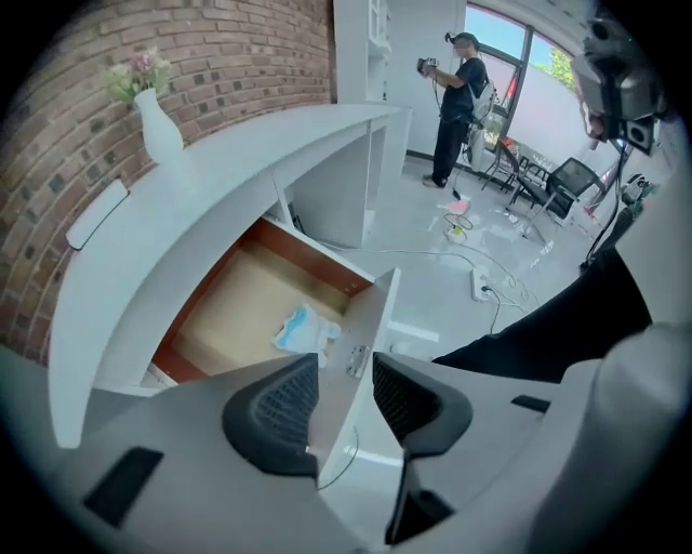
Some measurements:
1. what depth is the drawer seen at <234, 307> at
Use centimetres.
28.9
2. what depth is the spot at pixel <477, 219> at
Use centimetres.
136.5
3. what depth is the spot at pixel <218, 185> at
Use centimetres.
11.4
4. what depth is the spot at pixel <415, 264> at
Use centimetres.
103.1
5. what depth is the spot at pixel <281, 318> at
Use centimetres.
31.9
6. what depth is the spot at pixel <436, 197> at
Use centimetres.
152.6
